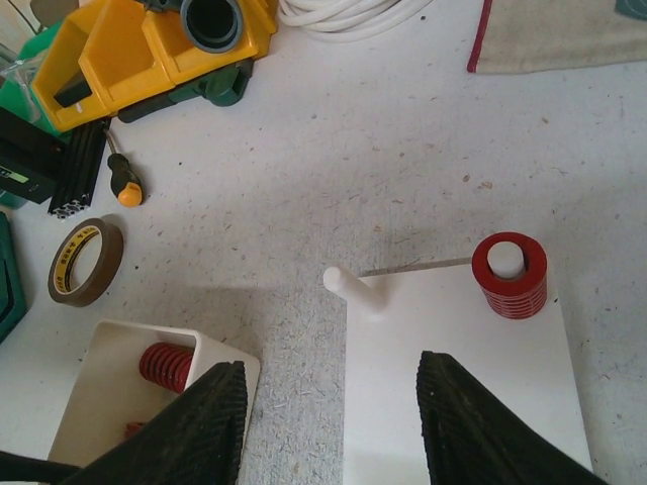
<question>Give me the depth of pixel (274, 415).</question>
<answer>The distance between the camera and pixel (274, 415) comes out to 10.4 inches.</answer>
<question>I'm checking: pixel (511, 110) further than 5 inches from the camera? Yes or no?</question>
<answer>Yes.</answer>
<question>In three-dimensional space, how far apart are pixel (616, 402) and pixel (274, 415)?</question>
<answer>The 3D distance between pixel (616, 402) and pixel (274, 415) comes to 7.6 inches.</answer>
